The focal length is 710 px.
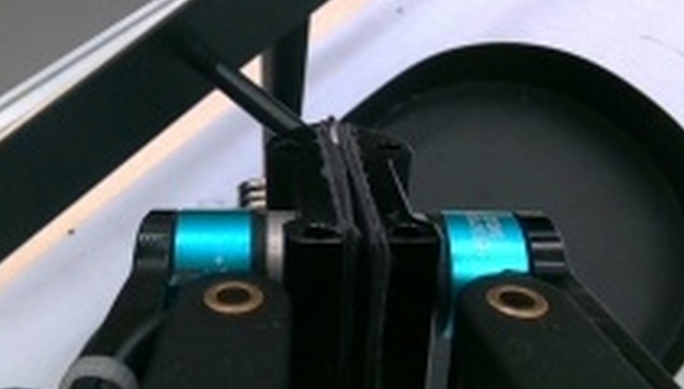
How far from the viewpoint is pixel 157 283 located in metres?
0.083

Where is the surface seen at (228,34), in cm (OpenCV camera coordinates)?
(-2.1, -3.0, 12.7)

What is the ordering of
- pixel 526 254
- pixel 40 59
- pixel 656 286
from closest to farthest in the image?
pixel 526 254 → pixel 656 286 → pixel 40 59

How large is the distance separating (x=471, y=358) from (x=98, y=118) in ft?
0.245

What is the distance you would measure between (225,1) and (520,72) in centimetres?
23.4

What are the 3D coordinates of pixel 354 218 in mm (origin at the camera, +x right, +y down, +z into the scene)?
(1, 3, 89)

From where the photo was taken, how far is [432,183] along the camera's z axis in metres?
0.317

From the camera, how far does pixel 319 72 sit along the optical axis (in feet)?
1.117

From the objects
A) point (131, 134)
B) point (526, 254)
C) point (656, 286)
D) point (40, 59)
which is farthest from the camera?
point (40, 59)

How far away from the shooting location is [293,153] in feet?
0.339

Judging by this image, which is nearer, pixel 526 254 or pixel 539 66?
pixel 526 254

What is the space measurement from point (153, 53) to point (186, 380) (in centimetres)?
7.1

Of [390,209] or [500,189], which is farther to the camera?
[500,189]

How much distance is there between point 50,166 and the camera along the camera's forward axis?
0.113 metres

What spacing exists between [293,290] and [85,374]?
2.6 centimetres

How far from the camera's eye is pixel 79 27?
1.135 meters

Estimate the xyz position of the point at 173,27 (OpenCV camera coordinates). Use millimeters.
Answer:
(-29, -28, 116)

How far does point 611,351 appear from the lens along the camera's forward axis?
0.067 metres

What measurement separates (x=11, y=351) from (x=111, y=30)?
95.6 centimetres

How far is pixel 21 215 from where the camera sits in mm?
114

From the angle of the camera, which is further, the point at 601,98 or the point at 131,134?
the point at 601,98

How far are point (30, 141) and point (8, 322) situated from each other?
207mm

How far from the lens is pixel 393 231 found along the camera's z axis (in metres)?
0.086
